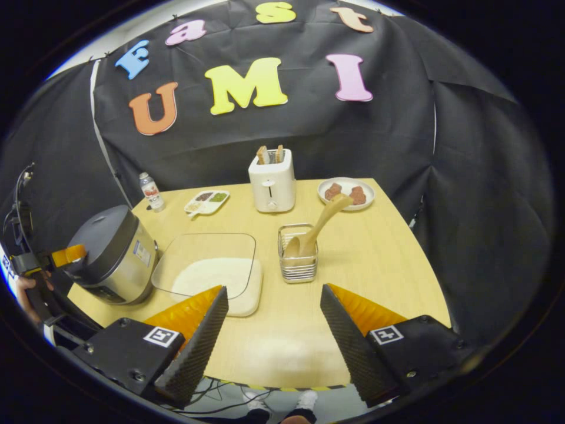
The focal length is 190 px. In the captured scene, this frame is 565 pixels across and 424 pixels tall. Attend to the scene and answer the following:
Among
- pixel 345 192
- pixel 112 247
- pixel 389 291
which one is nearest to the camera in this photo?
pixel 112 247

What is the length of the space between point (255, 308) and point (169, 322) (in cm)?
27.7

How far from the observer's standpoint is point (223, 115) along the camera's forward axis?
732mm

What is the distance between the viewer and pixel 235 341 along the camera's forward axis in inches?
10.19

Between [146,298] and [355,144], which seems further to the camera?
[355,144]

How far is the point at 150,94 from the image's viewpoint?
23.29 inches

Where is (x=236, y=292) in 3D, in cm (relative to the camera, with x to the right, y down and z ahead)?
(-9.2, 18.6, 34.6)

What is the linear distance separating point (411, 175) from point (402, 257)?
650 millimetres

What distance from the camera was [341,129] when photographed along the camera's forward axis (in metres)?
0.727

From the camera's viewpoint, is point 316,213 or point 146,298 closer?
point 146,298

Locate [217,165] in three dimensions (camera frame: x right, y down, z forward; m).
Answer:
(-0.312, -0.256, 0.860)

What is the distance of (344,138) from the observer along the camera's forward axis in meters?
0.750

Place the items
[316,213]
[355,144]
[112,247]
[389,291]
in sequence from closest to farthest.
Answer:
[112,247] → [389,291] → [316,213] → [355,144]

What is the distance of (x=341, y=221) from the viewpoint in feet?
1.716

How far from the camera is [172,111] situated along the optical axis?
2.221 ft

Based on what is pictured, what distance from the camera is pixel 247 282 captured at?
361 millimetres

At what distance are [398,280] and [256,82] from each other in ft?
3.081

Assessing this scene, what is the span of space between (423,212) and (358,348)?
1102 mm

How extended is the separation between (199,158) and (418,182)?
44.53 inches

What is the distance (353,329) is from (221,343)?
1.002 feet

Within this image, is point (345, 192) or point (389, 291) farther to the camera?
point (345, 192)

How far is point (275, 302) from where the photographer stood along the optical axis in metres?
0.329

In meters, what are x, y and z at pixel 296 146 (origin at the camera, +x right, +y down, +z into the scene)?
(0.064, -0.326, 0.798)
